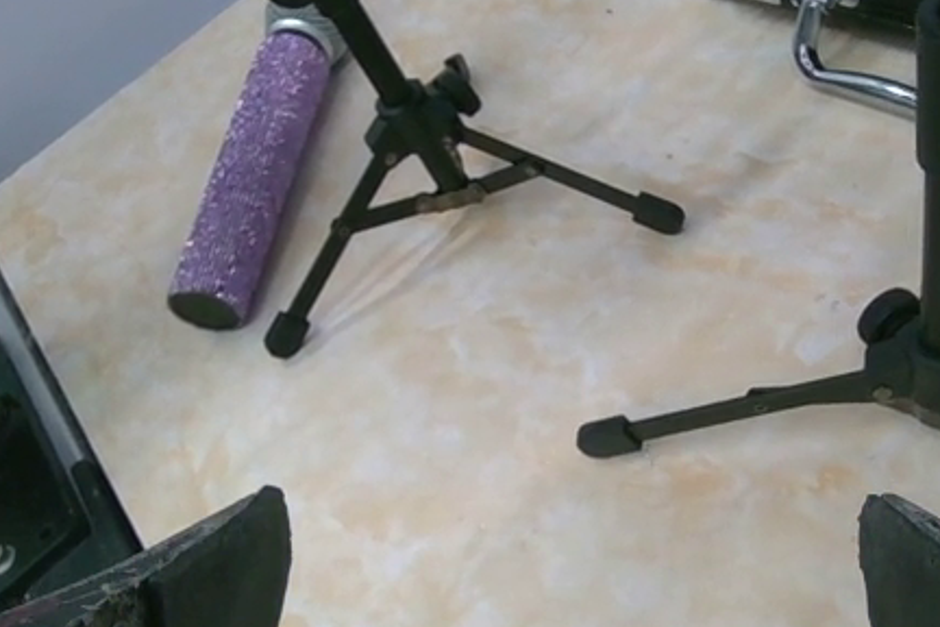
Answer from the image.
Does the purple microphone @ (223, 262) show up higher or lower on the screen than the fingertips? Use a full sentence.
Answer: The purple microphone @ (223, 262) is higher in the image.
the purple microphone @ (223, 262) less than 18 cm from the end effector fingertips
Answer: No.
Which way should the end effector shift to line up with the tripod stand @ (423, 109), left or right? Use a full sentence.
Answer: To center on the tripod stand @ (423, 109), the arm must translate left.
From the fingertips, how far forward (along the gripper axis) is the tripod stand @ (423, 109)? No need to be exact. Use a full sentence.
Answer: Along where the gripper points, the separation between its tips and the tripod stand @ (423, 109) is 27 cm.
